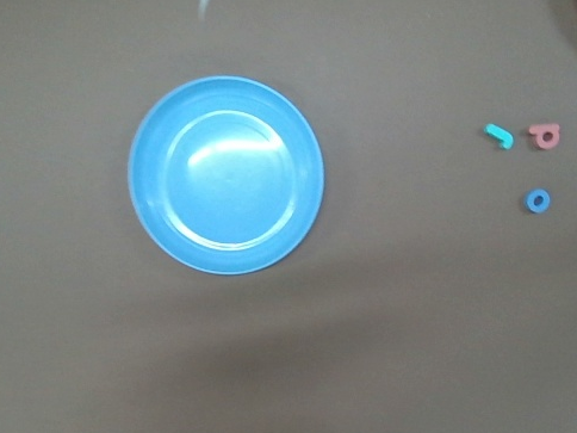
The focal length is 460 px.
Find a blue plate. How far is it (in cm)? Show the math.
Pixel: (227, 162)
Opposite edges: (226, 76), (226, 273)
Apparent span = 273 - 76 = 197 px
Physical span ≈ 19.7 cm
Depth = focal length · physical span / apparent span = 460 · 19.7 / 197 = 46.0 cm
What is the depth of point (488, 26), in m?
0.469
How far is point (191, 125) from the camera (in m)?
0.474
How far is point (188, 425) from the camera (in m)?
0.549
